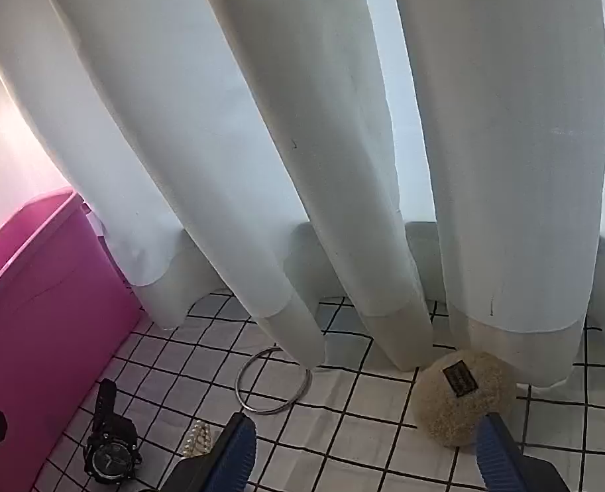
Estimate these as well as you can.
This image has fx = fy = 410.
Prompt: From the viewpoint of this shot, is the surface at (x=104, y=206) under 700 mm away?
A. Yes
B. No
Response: A

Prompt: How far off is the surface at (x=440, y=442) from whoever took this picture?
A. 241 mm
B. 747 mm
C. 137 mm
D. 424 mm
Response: A

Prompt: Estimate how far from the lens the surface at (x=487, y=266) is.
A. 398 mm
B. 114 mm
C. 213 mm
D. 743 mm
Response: C

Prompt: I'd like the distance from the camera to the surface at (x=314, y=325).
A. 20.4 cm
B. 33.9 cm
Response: B

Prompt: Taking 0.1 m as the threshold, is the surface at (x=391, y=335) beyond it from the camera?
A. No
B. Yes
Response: B

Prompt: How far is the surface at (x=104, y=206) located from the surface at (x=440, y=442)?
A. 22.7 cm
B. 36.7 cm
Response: B

